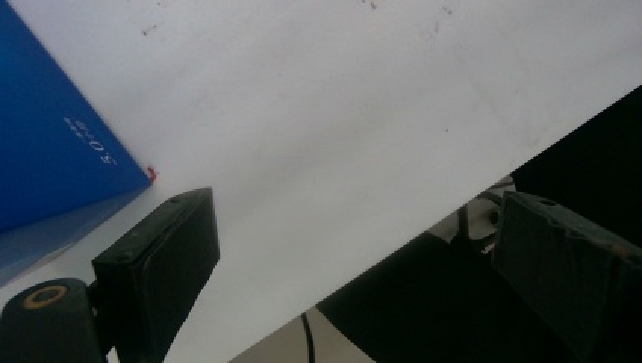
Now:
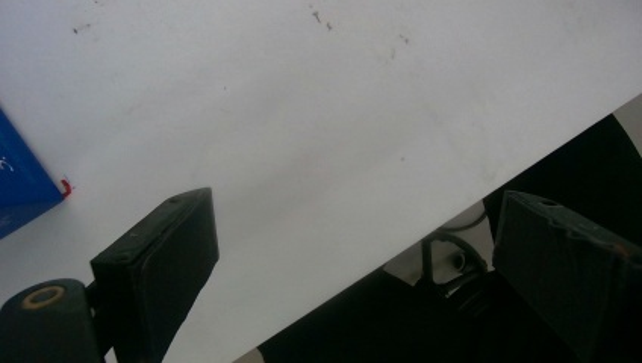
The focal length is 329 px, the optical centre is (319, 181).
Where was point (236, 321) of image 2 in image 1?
[302, 280]
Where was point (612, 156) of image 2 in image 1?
out of view
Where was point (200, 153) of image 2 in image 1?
[261, 136]
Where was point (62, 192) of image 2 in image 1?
[149, 178]
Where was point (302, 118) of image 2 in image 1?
[351, 98]
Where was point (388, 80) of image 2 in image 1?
[432, 54]
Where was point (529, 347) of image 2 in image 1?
hidden
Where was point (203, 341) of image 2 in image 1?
[275, 297]
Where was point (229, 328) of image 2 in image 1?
[296, 286]
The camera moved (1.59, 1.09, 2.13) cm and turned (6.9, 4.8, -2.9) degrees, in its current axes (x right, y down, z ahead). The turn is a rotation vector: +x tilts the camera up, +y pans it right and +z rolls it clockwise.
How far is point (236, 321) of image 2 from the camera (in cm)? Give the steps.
Match in image 1: (302, 280)
Lens distortion: small
Without the rotation = (302, 280) rotated by (-6.9, -4.8, 2.9) degrees = (266, 324)
Parallax in x = 266 - 236 = 30 px
Pixels from centre = 266 - 319 = -53 px
Depth = (focal length · move right - pixels from centre · move ahead) / parallax = (329 · 1.59 - (-53) · 2.13) / 30 = (523.11 - (-112.89)) / 30 = 636 / 30 = 21.2 cm
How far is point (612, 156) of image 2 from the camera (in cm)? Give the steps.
Match in image 1: out of view, so can't triangulate
Depth ≈ 32.6 cm
